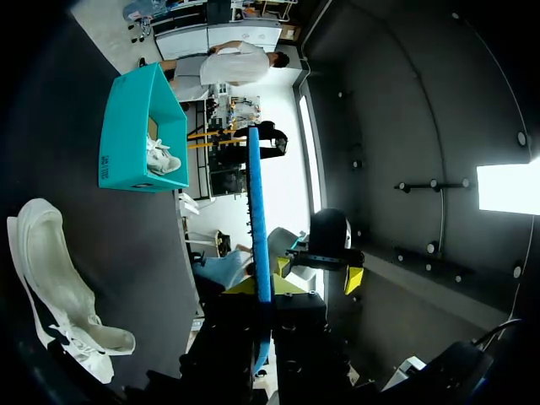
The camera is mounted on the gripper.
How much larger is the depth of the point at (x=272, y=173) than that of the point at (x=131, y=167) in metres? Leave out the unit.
2.99
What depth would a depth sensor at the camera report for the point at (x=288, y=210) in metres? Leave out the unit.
3.36
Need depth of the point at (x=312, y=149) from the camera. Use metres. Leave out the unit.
2.99
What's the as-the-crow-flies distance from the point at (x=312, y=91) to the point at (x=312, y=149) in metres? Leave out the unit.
1.31
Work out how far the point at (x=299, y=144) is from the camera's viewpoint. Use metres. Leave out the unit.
3.39
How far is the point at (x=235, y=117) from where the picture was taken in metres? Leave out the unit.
3.06
